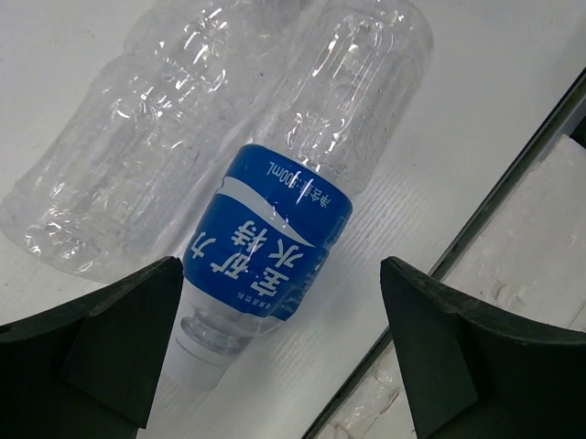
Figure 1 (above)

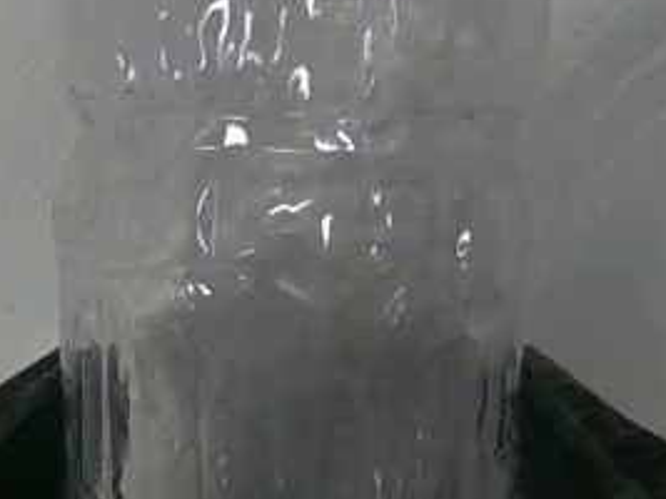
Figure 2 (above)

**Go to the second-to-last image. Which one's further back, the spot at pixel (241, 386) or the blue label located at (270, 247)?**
The spot at pixel (241, 386)

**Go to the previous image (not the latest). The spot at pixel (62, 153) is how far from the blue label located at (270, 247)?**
5.5 in

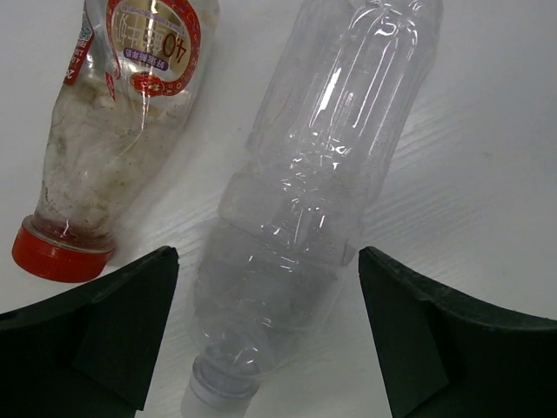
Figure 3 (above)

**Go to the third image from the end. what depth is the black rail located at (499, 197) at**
9.0 in

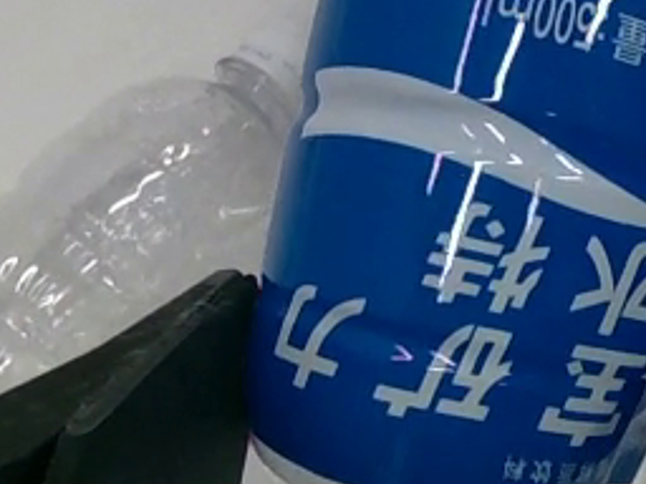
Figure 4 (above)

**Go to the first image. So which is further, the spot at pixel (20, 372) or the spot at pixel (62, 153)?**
The spot at pixel (62, 153)

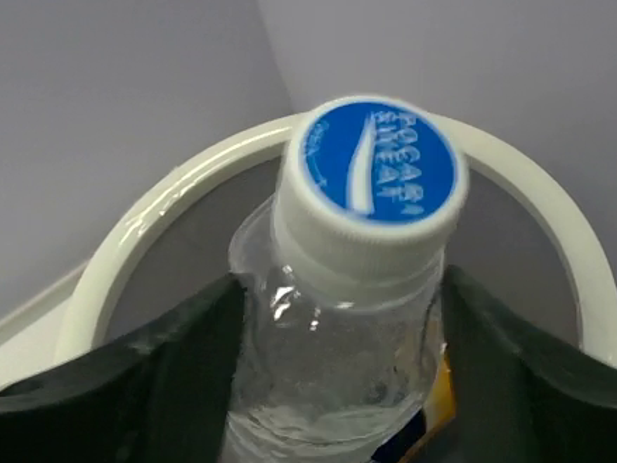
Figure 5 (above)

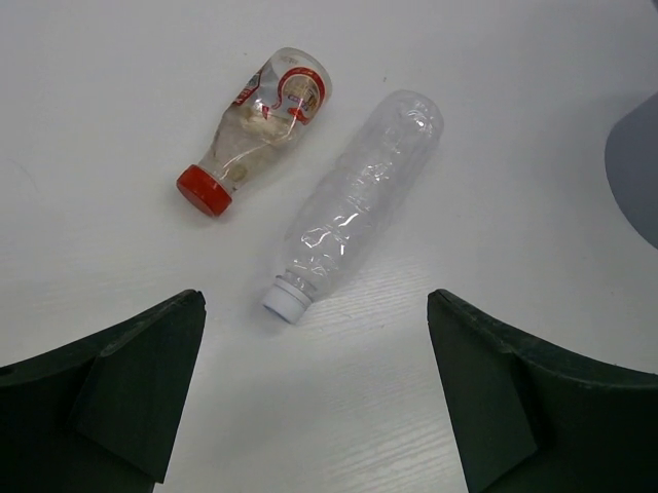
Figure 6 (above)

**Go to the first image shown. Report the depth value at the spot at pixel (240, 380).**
8.1 in

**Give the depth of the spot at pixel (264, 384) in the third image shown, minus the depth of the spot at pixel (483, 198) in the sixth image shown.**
-7.8 in

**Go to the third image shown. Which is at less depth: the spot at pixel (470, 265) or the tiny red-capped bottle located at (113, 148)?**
The tiny red-capped bottle located at (113, 148)

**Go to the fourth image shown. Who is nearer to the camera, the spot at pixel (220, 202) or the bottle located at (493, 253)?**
The bottle located at (493, 253)

